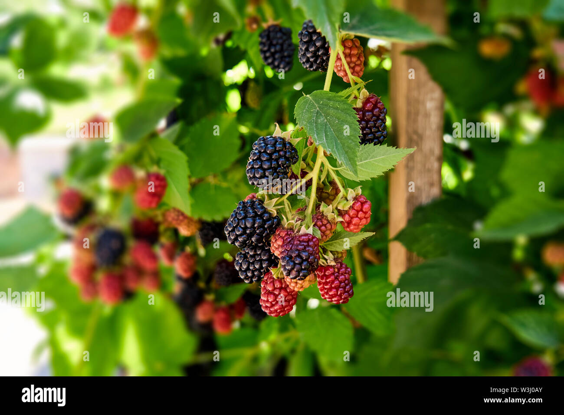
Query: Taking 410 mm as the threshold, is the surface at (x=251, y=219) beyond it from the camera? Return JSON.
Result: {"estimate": false}
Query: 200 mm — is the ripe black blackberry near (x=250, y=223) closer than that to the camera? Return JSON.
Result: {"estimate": false}
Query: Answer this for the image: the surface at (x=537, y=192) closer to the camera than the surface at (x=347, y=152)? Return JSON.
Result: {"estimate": false}
